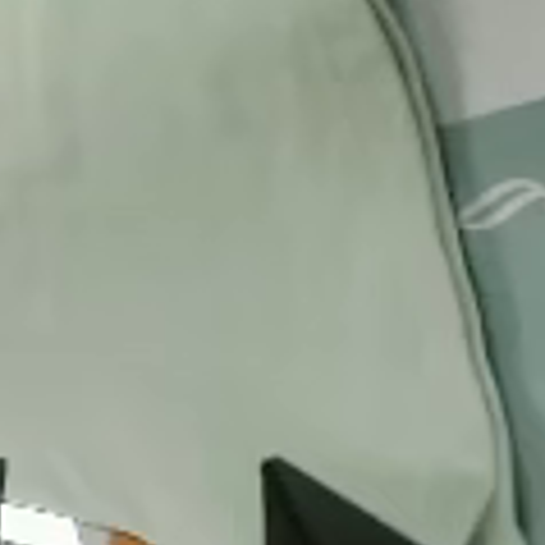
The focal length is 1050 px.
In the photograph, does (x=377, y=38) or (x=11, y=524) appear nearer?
(x=377, y=38)

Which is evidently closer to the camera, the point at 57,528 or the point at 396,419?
the point at 396,419

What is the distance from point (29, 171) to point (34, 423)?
0.12 meters

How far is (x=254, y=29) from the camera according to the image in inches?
10.76

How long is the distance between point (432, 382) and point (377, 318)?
2.1 centimetres

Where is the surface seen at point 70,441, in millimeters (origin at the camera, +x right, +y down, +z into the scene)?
(-79, 67, 409)

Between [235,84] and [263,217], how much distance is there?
3.7 centimetres

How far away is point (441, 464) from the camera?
0.890ft

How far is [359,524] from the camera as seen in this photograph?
0.542ft

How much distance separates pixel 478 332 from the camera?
9.82 inches

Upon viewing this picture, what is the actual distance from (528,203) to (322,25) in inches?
2.61

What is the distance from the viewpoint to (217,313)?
321 millimetres

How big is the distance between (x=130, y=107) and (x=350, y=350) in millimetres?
102

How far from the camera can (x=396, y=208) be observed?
25.6cm

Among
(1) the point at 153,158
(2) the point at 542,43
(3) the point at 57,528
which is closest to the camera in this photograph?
(2) the point at 542,43

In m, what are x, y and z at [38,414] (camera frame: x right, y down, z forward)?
(-0.095, 0.058, 0.421)

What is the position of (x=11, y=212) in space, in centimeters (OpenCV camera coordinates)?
(-9.9, -2.3, 39.1)

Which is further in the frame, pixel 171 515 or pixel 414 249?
pixel 171 515

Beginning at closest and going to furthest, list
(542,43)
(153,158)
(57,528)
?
(542,43)
(153,158)
(57,528)

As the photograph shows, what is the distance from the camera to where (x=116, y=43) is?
0.31 m

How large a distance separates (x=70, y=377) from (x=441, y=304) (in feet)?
0.60

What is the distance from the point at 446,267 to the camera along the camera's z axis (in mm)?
250

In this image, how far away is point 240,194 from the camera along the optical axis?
0.29 m
